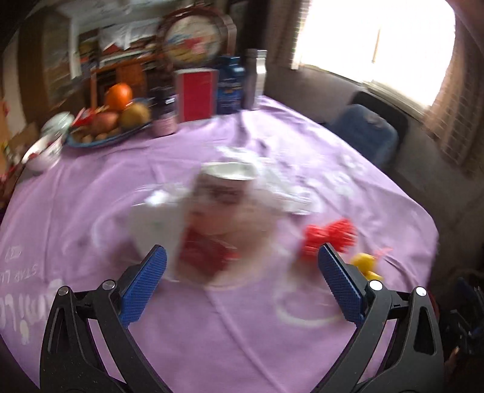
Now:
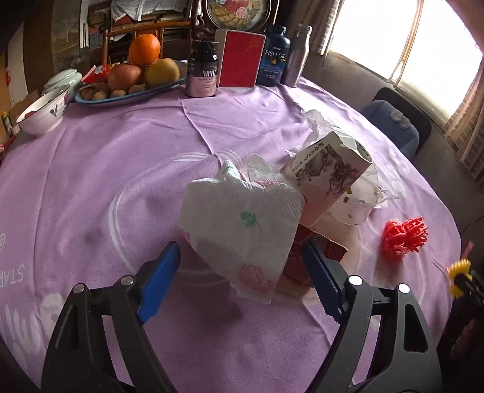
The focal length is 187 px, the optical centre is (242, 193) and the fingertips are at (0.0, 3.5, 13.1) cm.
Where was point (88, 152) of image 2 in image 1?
[81, 186]
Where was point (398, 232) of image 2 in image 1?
[314, 235]
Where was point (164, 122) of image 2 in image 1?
[133, 161]
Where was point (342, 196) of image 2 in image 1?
[240, 208]
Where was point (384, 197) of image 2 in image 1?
[293, 204]
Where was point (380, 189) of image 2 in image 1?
[281, 198]
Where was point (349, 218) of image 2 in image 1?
[260, 224]
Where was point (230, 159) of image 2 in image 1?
[166, 187]
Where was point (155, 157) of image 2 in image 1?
[124, 189]
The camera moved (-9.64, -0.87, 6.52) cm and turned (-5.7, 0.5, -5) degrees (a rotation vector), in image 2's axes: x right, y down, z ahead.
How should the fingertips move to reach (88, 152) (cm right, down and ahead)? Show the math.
Match in image 1: (81, 186)
Lens distortion: too large to triangulate
Depth ~ 18.3 cm
Right of the camera ~ -20.8 cm
Down from the camera ~ -5.6 cm
Offset = (right, down, depth) - fingertips = (-20.8, -5.6, 18.3) - (0.0, 3.5, 13.1) = (-20.8, -9.1, 5.2) cm
Between the fingers? no
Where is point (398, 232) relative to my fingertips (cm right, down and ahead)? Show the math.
Match in image 1: (314, 235)
Lens distortion: too large to triangulate
Depth ~ 15.0 cm
Right of the camera ~ 17.3 cm
Down from the camera ~ 4.4 cm
Offset = (right, down, depth) - fingertips = (17.3, 4.4, 15.0) - (0.0, 3.5, 13.1) = (17.3, 0.9, 1.9) cm
Between the fingers? no
